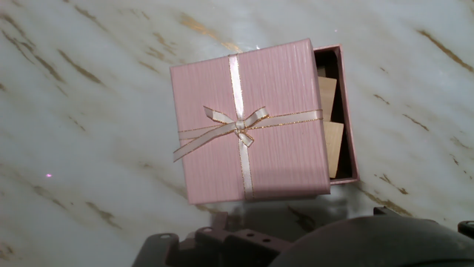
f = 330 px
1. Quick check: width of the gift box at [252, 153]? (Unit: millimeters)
150 mm
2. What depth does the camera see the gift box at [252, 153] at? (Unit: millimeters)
339 mm
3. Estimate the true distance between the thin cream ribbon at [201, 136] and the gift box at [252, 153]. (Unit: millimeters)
57 mm
